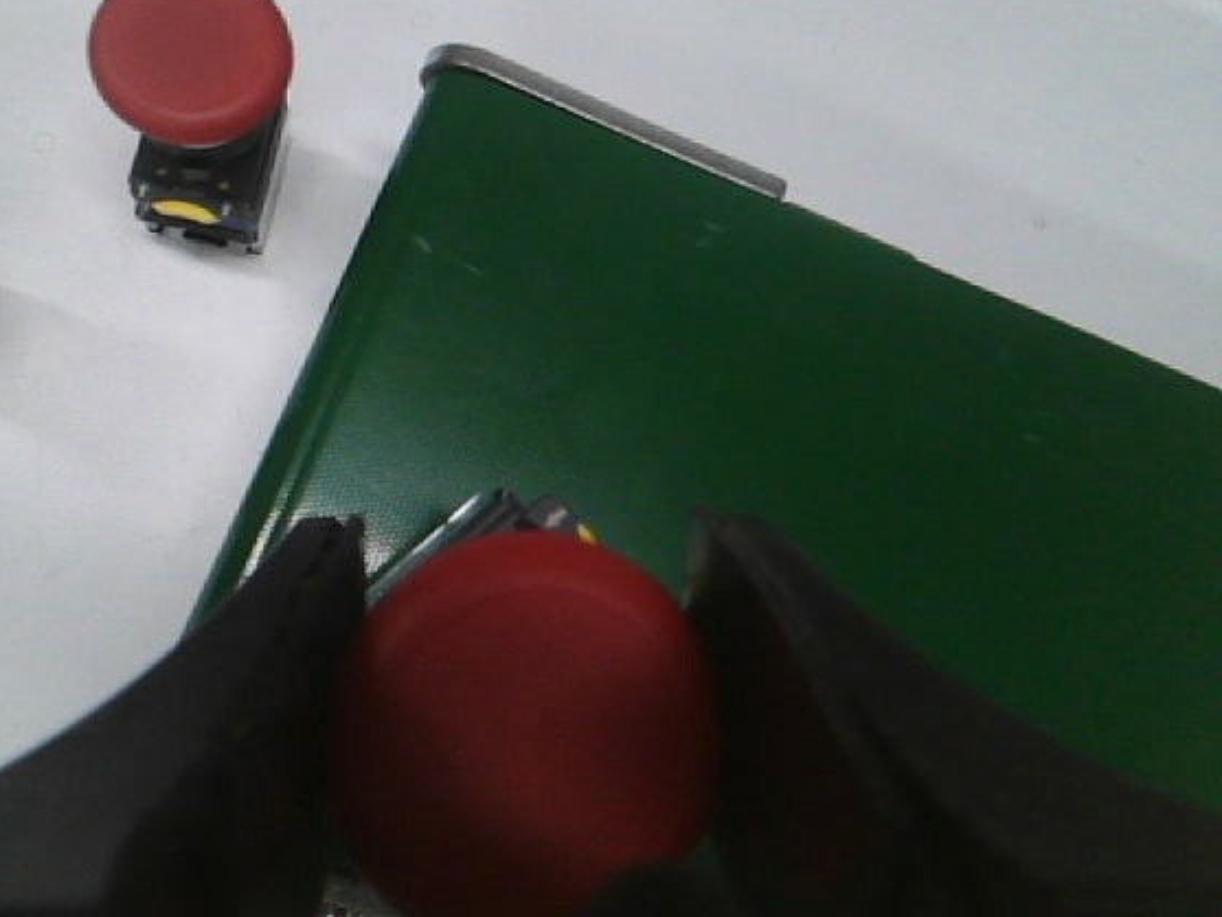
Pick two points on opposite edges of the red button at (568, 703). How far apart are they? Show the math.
Physical span: about 3.6 cm
Opposite edges: (338, 703), (711, 703)
Span in the image = 711 - 338 = 373 px
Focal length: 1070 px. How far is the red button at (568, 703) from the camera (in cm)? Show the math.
Depth = focal length * physical span / span in the image = 1070 * 3.6 / 373 = 10.3 cm
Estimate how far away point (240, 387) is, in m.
0.272
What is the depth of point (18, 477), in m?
0.257
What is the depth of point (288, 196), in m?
0.286
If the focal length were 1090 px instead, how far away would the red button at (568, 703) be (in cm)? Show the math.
Depth = focal length * physical span / span in the image = 1090 * 3.6 / 373 = 10.5 cm
